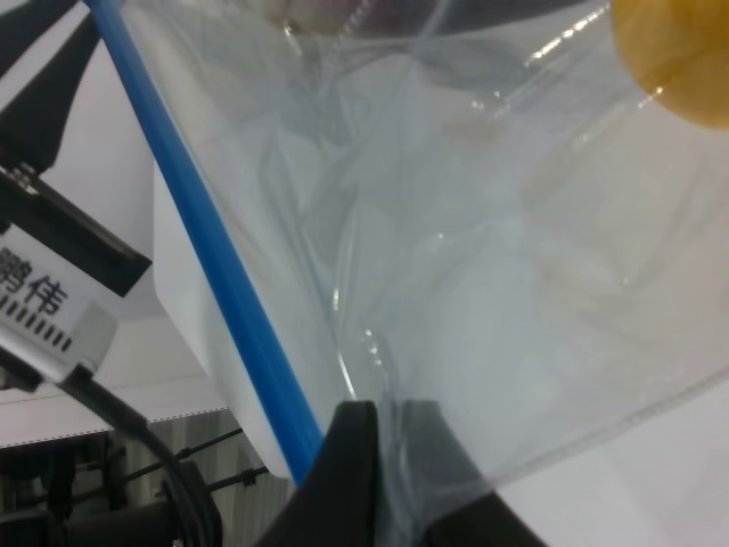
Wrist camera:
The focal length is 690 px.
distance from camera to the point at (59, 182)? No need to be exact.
0.78 meters

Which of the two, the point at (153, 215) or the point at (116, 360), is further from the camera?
The point at (116, 360)

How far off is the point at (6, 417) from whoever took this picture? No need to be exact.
1.30 meters

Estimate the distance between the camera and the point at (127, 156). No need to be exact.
0.80 meters

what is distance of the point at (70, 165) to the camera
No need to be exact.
0.77 meters

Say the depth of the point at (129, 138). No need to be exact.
0.79 meters

